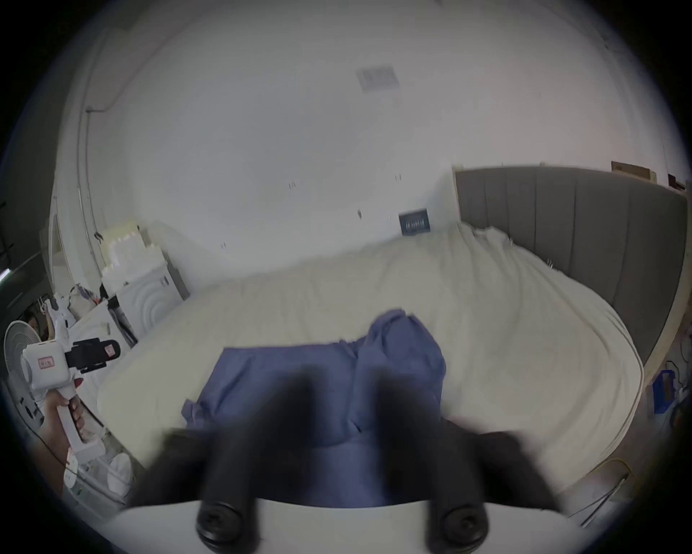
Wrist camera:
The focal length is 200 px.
nearer to lens (the point at <339, 162> / the point at <477, 234>)	point at <477, 234>
further back: the point at <296, 320> or the point at <297, 217>	point at <297, 217>
estimated 3D distance, the point at <445, 238> to the point at <418, 245> (cm)	13.7
the point at <477, 234> / the point at <209, 245> distance (cm)	165.9
the point at <445, 238> depth value (cm)	85.2
